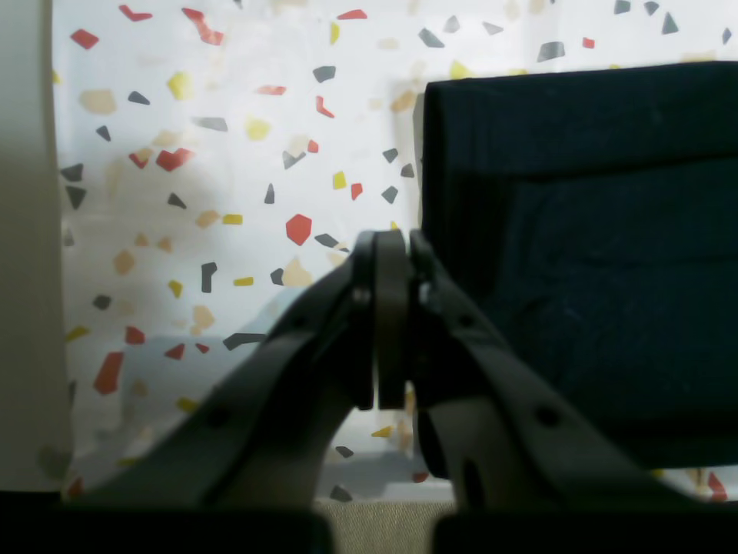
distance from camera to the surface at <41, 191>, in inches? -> 7.7 in
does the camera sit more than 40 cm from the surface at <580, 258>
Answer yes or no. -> No
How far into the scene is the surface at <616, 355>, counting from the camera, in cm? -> 20.0 cm
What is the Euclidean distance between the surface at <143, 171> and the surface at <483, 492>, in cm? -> 19.3 cm
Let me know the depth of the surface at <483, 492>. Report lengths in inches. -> 2.9 in
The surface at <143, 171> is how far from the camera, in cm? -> 19.5 cm
